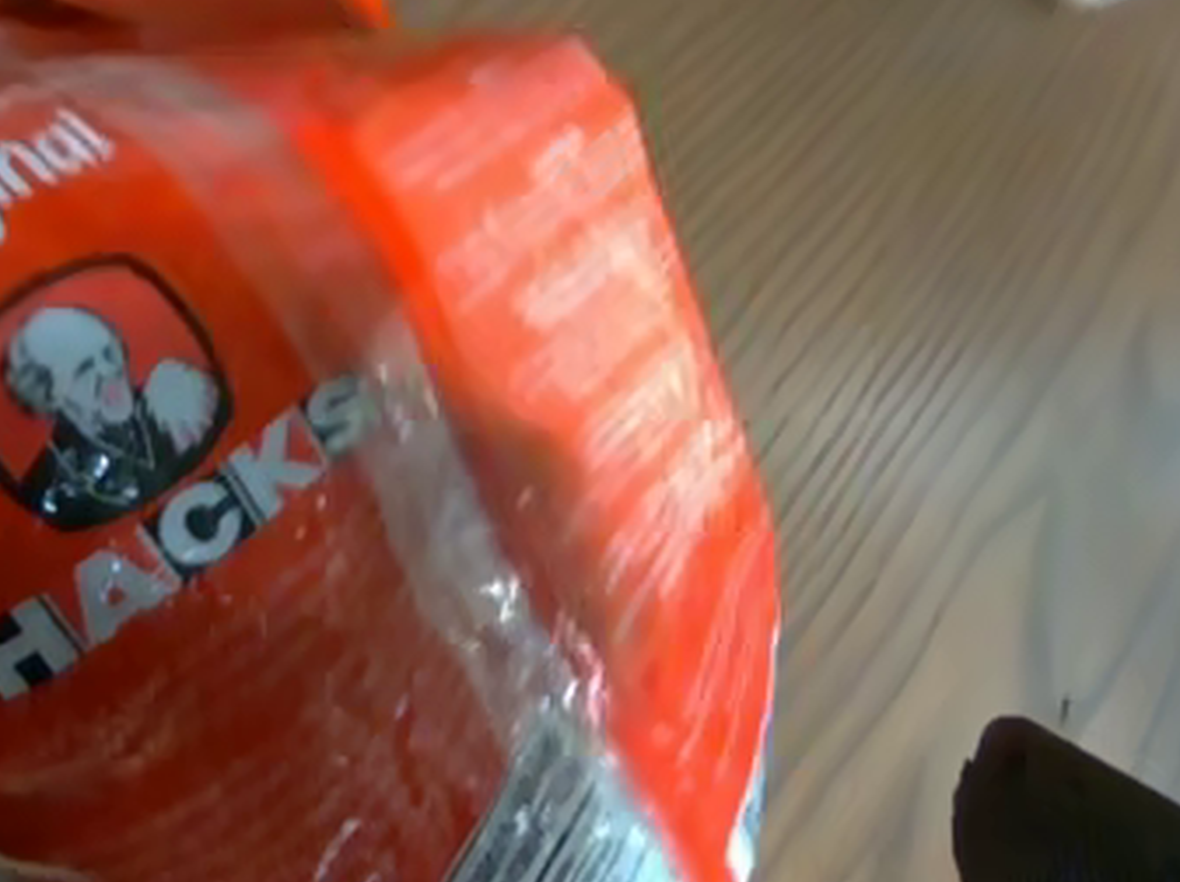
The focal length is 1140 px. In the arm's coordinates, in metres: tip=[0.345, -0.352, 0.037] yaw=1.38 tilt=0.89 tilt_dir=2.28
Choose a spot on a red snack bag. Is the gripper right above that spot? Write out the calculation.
Red snack bag: at (131, 295)
Where the gripper would land: (433, 781)
Offset right in the image ≈ -0.030 m
Offset up in the image ≈ 0.037 m
Image right, in the arm's axes = (cos(yaw), sin(yaw)) = (cos(1.38), sin(1.38)) = (0.190, 0.982)
Image up, in the arm's axes = (-sin(yaw), cos(yaw)) = (-0.982, 0.190)
Move = offset right * image right + offset up * image up = -0.030 * (0.190, 0.982) + 0.037 * (-0.982, 0.190) = (-0.042, -0.022) m
Target = tip + move = (0.345, -0.352) + (-0.042, -0.022) = (0.303, -0.374) m
Distance to move = sqrt((-0.042)^2 + (-0.022)^2) = 0.047 m
Lined up (within 0.02 m)? 0.047 >= 0.02, so no
